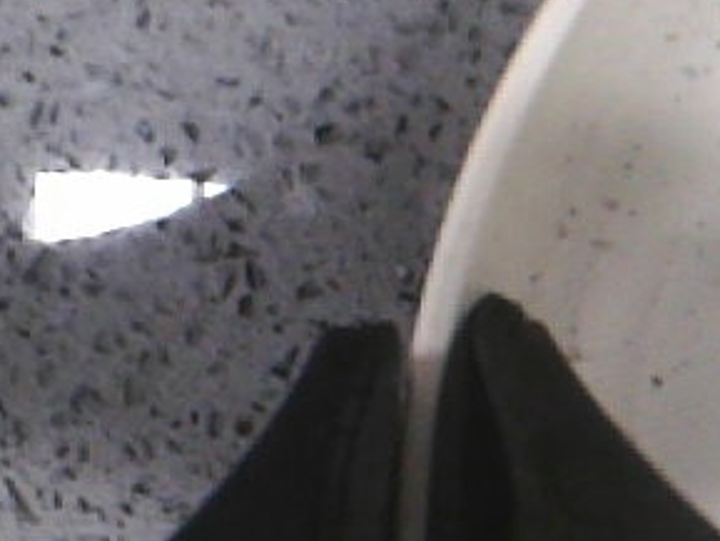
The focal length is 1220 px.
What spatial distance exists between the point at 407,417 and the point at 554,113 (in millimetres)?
36

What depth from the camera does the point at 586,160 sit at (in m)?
0.132

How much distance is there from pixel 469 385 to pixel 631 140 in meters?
0.038

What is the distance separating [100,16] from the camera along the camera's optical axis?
0.133m

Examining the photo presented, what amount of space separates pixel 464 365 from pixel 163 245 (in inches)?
1.67

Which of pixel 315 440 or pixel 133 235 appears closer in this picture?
pixel 315 440

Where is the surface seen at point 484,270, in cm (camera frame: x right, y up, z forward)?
(1.3, 0.0, 13.1)

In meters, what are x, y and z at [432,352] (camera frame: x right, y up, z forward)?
(0.007, -0.008, 0.123)

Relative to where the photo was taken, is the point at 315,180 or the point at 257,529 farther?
the point at 315,180

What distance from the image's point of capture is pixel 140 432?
14.5 centimetres

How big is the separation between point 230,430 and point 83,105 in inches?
1.59

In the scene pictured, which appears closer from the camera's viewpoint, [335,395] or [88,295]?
[335,395]

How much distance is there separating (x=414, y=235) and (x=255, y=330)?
21 millimetres

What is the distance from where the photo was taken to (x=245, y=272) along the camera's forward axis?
0.139m

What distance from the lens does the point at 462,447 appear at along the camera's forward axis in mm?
115

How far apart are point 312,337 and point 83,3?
0.045 metres

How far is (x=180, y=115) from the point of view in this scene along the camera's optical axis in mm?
135

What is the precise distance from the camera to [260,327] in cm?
14.1

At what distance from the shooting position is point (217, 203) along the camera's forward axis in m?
0.137

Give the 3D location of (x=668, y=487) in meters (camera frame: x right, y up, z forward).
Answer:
(0.022, -0.015, 0.087)

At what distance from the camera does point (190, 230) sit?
138mm
